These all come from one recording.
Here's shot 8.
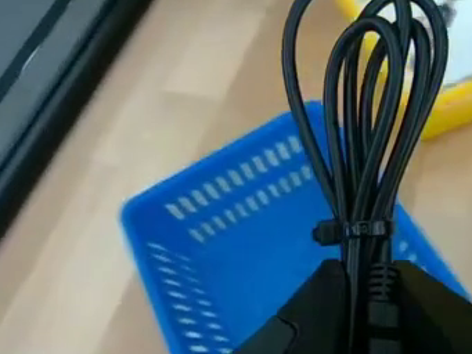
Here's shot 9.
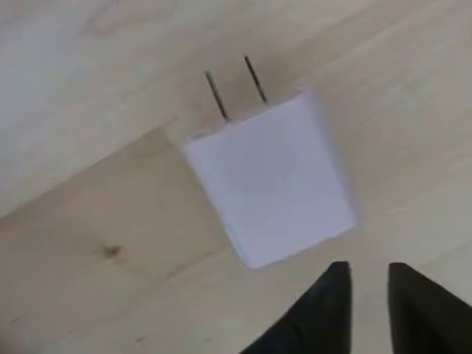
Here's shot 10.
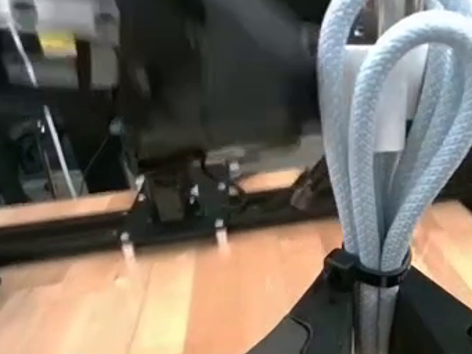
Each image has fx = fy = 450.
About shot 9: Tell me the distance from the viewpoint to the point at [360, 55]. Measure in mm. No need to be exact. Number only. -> 145
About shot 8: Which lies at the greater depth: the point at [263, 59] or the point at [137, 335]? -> point at [263, 59]
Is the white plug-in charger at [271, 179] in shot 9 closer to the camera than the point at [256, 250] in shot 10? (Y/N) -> Y
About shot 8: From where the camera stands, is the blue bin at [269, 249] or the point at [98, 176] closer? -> blue bin at [269, 249]
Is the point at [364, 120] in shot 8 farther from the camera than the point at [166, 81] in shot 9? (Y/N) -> N
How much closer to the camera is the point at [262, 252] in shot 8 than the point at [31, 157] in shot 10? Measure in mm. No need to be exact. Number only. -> 2308
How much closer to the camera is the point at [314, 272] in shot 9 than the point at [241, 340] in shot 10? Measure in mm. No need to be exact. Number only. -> 213
